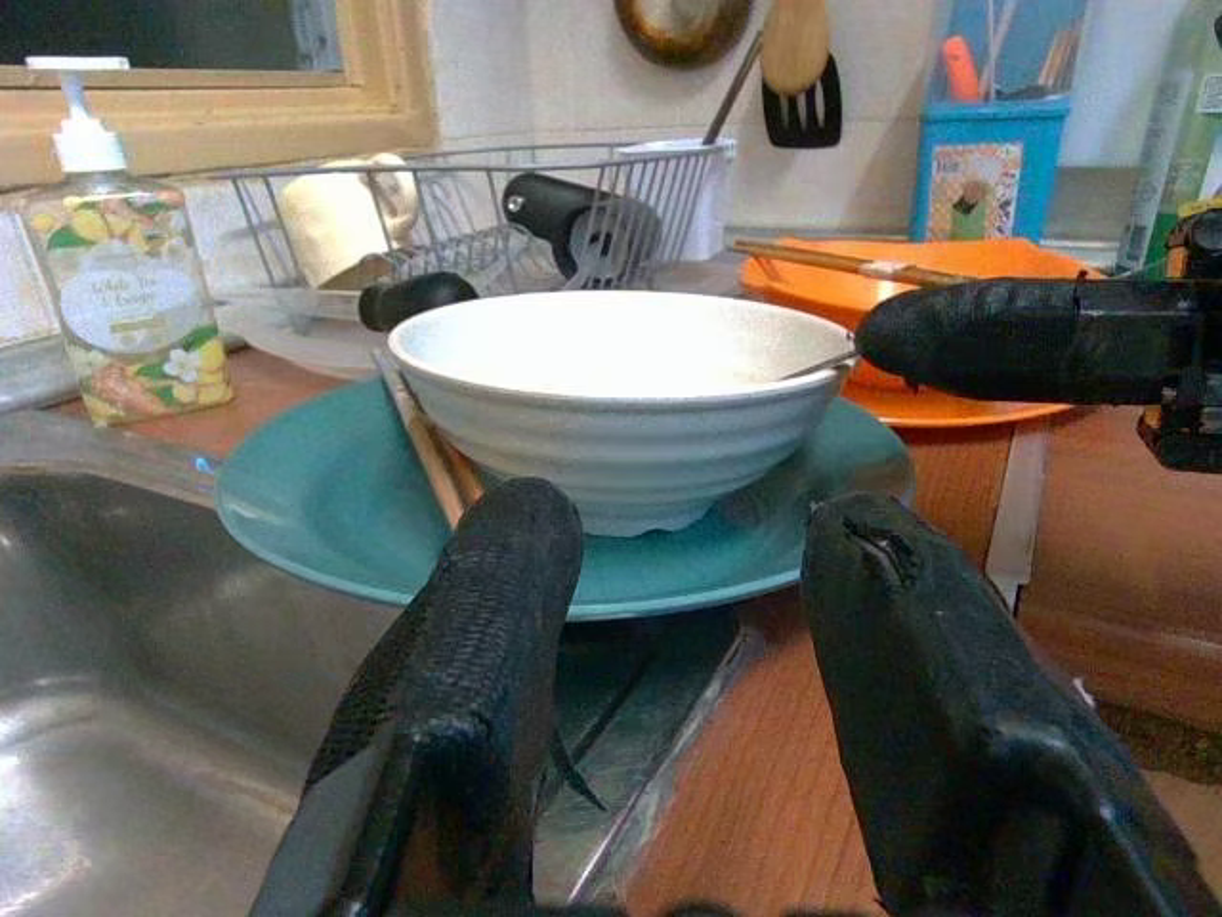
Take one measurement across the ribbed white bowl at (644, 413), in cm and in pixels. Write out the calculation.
Actual size ≈ 12.1 cm
Edge pixels: (428, 413), (821, 413)
Size in the image = 821 − 428 = 393 px
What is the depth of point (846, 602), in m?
0.085
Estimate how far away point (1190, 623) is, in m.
0.246
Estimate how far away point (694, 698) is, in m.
0.211
